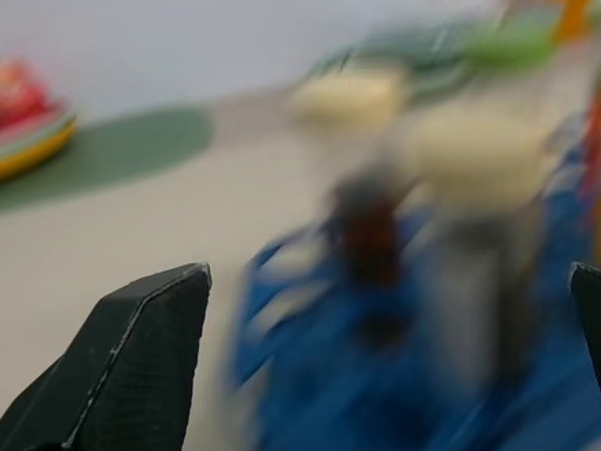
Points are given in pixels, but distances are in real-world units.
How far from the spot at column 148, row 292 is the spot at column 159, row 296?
2 mm.
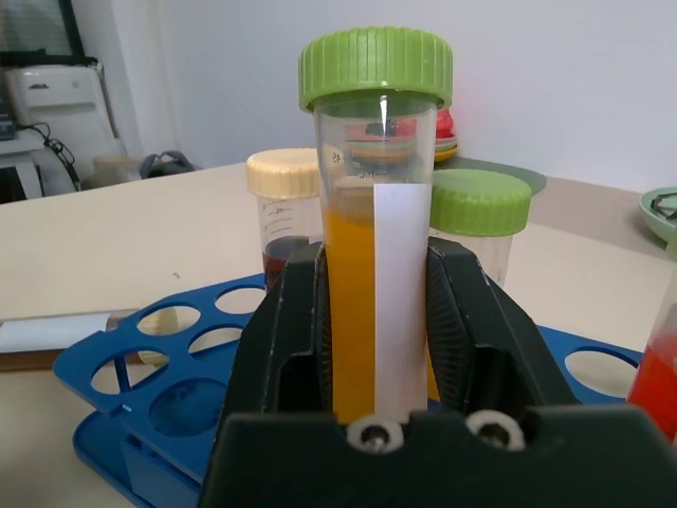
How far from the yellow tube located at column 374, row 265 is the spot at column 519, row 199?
39 mm.
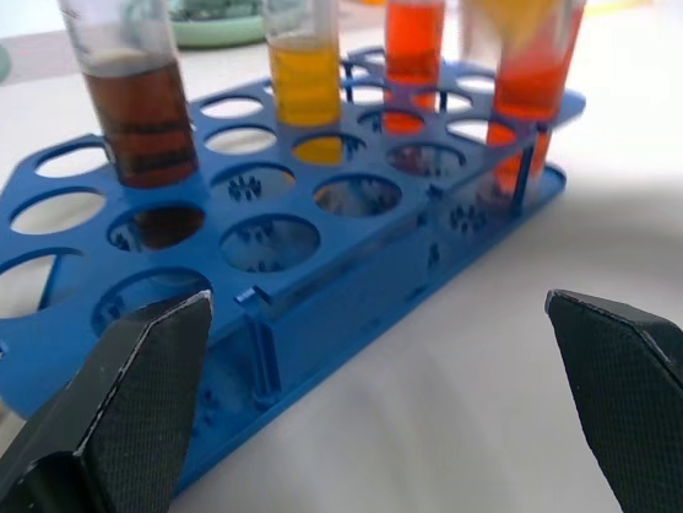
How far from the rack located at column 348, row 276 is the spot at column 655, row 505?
87 mm.
